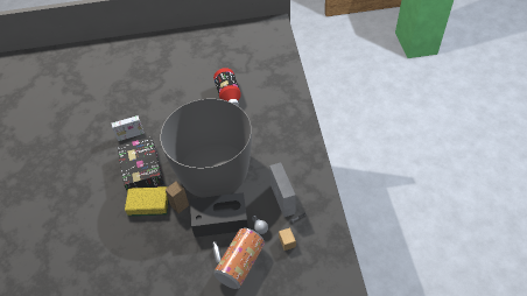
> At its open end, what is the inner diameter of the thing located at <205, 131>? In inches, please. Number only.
8.4
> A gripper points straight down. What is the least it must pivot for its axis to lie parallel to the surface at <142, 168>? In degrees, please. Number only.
90
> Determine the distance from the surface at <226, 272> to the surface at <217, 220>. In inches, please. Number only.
5.4
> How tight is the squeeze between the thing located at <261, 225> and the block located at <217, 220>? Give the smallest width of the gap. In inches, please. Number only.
0.4
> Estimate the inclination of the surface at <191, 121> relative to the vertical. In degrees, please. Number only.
6
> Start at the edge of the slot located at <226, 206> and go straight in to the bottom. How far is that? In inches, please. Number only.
0.6
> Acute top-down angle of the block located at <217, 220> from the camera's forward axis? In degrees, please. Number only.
86
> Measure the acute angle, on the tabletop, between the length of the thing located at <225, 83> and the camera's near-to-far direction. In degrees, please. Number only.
12
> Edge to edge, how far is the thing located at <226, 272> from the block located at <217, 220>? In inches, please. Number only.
0.7
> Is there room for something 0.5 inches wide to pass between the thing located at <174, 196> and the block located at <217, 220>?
Yes
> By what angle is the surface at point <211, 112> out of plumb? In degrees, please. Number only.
5
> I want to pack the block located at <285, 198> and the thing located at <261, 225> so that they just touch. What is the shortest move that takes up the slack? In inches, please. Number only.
1.9
